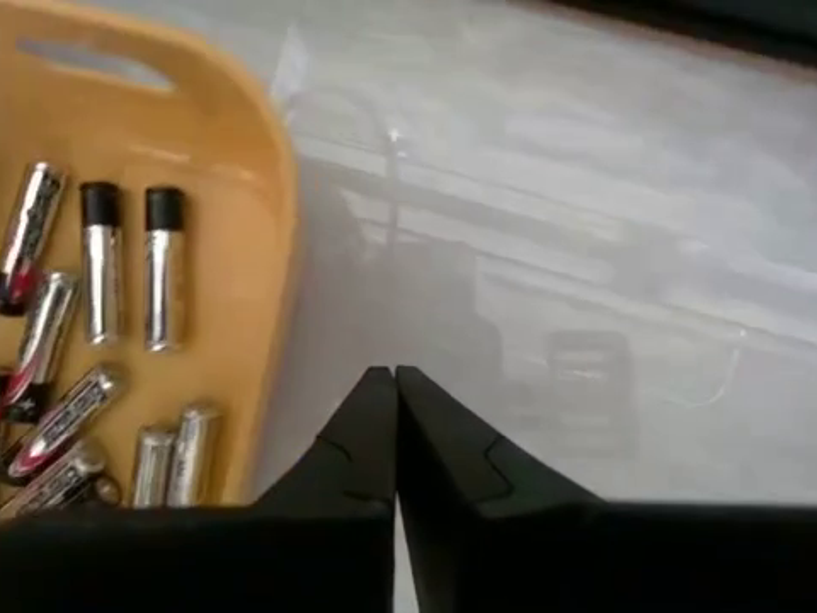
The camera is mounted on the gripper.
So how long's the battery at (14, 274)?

A ruler laid along the battery at (14, 274) would read about 0.041 metres.

